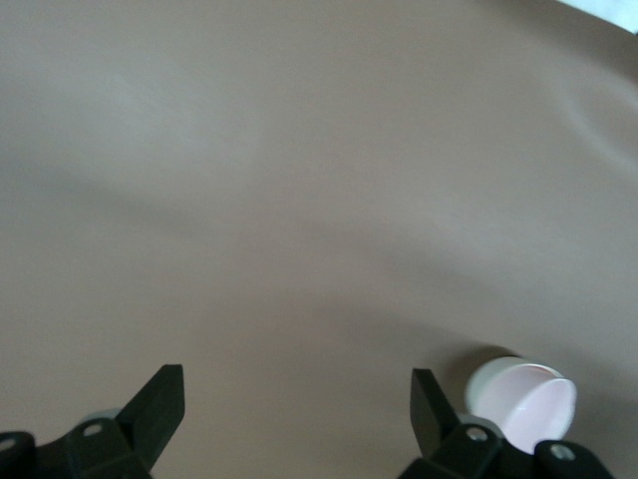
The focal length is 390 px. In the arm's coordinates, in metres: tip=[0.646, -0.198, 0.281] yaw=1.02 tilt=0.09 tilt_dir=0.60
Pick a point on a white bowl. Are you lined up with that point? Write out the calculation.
White bowl: pixel (516, 393)
Going straight down, the gripper lands at: (294, 268)
Gap right in the picture ~ 0.230 m
Gap up in the picture ~ -0.128 m
Picture right, in the arm's axes = (cos(yaw), sin(yaw)) = (cos(1.02), sin(1.02)) = (0.523, 0.852)
Picture up, in the arm's axes = (-sin(yaw), cos(yaw)) = (-0.852, 0.523)
Move = gap right * picture right + gap up * picture up = 0.230 * (0.523, 0.852) + (-0.128) * (-0.852, 0.523) = (0.229, 0.129) m
New position = tip + move = (0.646, -0.198) + (0.229, 0.129) = (0.875, -0.069) m
Length of the move = sqrt(0.229**2 + 0.129**2) = 0.263 m
Lined up (within 0.02 m)? 0.263 >= 0.02, so no
